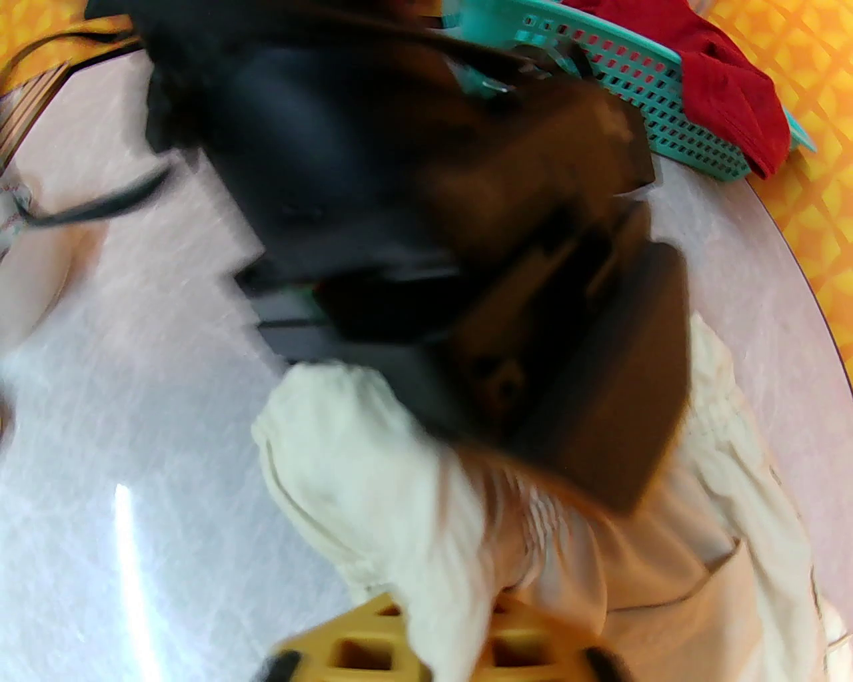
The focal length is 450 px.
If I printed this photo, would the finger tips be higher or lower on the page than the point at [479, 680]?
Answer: The finger tips are higher in the photo.
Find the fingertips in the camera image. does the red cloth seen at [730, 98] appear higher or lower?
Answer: The red cloth seen at [730, 98] is higher in the camera image.
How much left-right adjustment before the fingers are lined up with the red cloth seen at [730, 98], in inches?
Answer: Estimate: 7.0 inches right.
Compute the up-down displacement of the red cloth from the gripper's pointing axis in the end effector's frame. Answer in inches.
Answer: Target offset 5.7 inches up.
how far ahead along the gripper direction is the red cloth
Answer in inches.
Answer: 6.9 inches or so.
